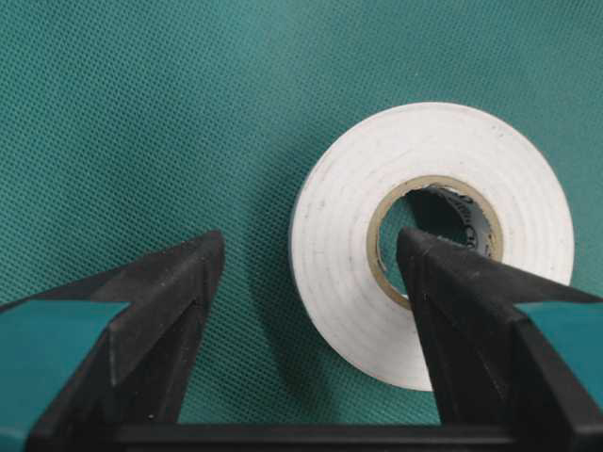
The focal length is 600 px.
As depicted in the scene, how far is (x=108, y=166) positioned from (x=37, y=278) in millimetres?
37

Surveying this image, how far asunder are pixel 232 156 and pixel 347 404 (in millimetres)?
79

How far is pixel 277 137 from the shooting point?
0.570ft

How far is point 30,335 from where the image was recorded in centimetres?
9.4

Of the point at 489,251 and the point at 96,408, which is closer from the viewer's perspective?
the point at 96,408

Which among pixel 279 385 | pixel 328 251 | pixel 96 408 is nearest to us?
pixel 96 408

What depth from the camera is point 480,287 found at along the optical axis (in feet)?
0.358

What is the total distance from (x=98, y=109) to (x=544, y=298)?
12.7 centimetres

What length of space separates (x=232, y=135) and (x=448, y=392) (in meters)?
0.092

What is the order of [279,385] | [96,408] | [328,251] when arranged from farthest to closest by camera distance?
[279,385], [328,251], [96,408]

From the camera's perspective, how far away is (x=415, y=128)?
15.2cm

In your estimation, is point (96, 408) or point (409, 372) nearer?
point (96, 408)

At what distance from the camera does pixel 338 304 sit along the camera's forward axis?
15.1cm

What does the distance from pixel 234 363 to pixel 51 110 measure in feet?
0.290

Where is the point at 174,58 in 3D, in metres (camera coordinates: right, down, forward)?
(-0.034, -0.047, 0.172)

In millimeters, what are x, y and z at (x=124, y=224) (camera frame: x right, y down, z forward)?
(-47, 1, 169)

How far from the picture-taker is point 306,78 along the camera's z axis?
175 mm

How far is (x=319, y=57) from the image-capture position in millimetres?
176

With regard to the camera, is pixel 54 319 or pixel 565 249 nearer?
pixel 54 319

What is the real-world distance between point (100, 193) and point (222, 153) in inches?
1.43

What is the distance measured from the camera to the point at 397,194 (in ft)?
0.502

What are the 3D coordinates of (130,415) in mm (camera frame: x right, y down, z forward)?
(-34, 40, 125)

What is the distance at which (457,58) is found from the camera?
17.9 cm
